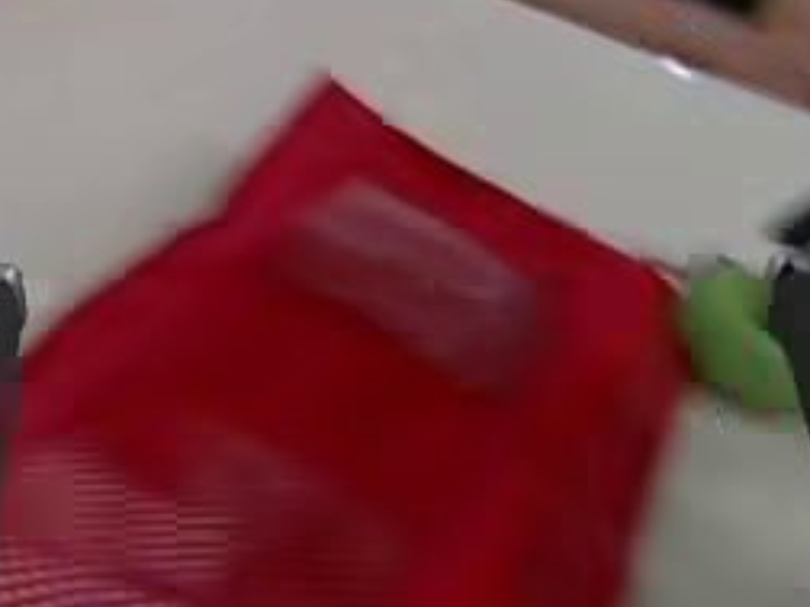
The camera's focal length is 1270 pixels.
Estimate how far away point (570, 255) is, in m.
0.447
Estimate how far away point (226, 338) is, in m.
0.377
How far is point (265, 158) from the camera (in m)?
0.470
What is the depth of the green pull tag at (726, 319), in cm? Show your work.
Real span ≈ 5.5 cm
Edges: (709, 258), (754, 415)
Span in the image = √((754 − 709)² + (415 − 258)²) = 163 px
Distance from the camera = focal length × real span / span in the image = 1270 × 5.5 / 163 = 42.9 cm
